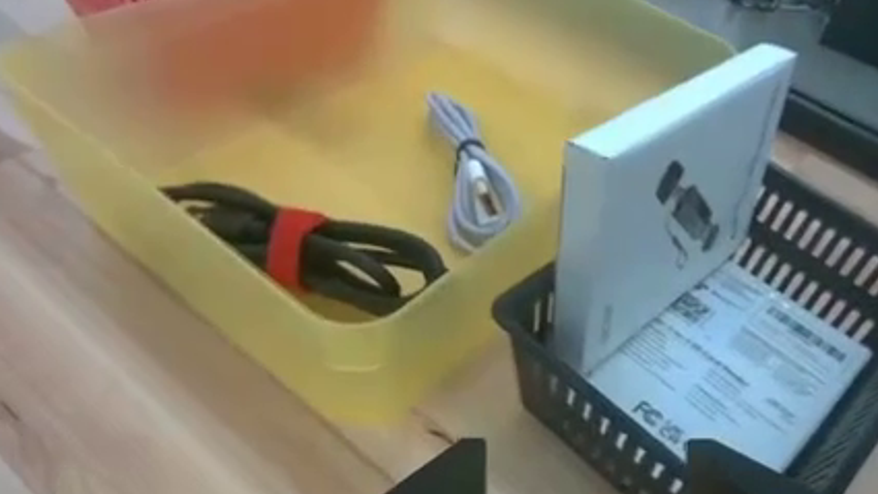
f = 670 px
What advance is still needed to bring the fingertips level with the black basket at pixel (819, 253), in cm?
18
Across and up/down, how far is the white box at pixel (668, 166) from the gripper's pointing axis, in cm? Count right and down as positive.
3, -4
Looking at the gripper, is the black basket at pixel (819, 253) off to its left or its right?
right
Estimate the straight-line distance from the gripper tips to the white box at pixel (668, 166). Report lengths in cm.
13
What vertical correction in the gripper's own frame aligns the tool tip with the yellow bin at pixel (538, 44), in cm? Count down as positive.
-8
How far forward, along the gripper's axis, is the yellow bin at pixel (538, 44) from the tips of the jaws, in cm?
33
